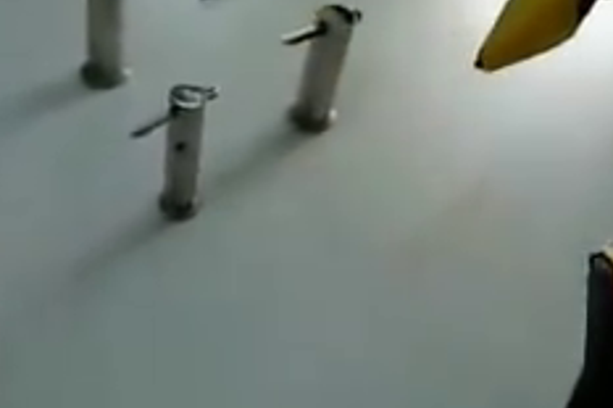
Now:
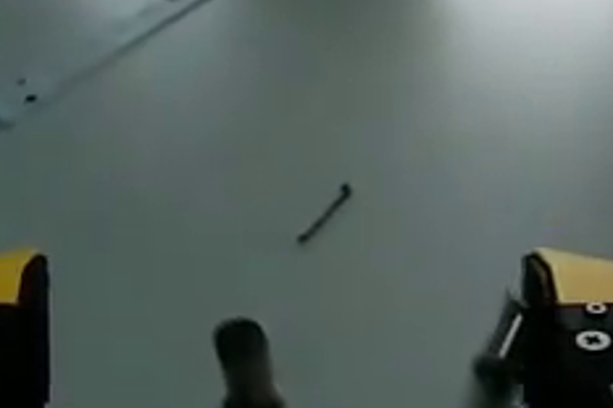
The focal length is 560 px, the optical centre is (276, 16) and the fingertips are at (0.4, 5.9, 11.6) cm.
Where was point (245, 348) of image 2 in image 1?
out of view
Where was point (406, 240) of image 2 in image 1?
[284, 23]
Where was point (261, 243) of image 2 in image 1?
out of view
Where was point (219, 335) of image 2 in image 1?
out of view
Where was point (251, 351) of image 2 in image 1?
out of view
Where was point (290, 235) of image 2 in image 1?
out of view
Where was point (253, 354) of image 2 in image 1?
[113, 3]
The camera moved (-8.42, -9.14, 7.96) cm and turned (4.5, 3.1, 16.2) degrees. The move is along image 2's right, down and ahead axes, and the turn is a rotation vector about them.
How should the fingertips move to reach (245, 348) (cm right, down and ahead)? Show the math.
Match in image 1: out of view, so can't triangulate
Depth by eye ~ 17.3 cm
Right of the camera ~ -1.1 cm
Down from the camera ~ 11.8 cm
Offset = (right, down, depth) - fingertips = (-1.1, 11.8, 17.3) - (0.4, 5.9, 11.6) = (-1.5, 5.9, 5.7) cm
If I closed now, would that point be between the fingertips? no
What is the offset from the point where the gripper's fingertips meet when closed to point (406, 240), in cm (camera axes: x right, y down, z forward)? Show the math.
Match in image 1: (284, 23)
Lens distortion: too large to triangulate
Depth by eye ~ 29.3 cm
Right of the camera ~ 7.4 cm
Down from the camera ~ 12.7 cm
Offset = (right, down, depth) - fingertips = (7.4, 12.7, 29.3) - (0.4, 5.9, 11.6) = (7.0, 6.8, 17.7) cm
If I closed now, would that point be between the fingertips? no
